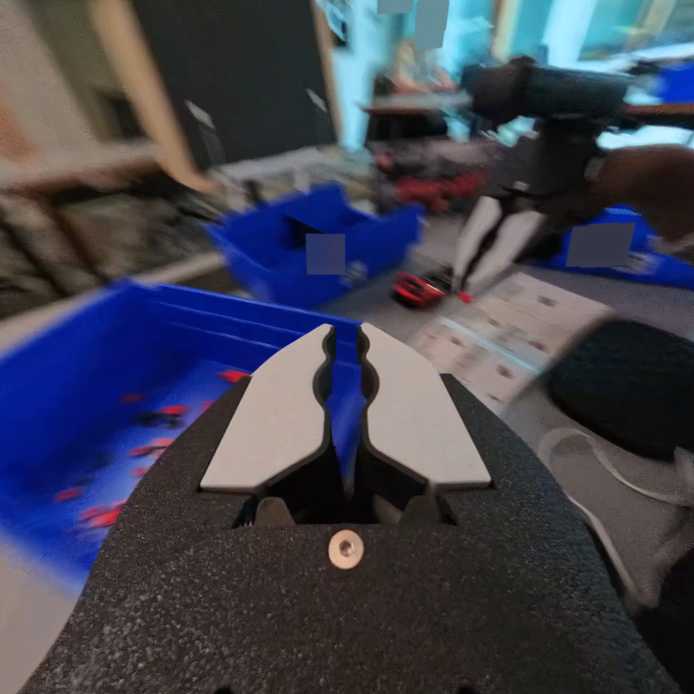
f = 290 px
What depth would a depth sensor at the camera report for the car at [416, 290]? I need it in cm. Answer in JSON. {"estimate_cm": 42.6}
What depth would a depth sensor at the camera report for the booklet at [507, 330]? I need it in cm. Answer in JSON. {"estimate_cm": 38.1}
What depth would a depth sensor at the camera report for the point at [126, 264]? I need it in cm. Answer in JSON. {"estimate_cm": 224.6}
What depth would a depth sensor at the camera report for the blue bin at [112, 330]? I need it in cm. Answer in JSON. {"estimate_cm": 31.9}
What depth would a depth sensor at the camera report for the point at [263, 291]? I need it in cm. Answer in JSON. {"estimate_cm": 40.7}
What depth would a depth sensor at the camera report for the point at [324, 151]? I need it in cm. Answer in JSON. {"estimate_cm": 55.7}
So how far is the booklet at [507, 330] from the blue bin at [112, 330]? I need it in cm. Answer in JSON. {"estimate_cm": 47.0}
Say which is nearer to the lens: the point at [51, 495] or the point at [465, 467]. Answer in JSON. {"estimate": "point at [465, 467]"}
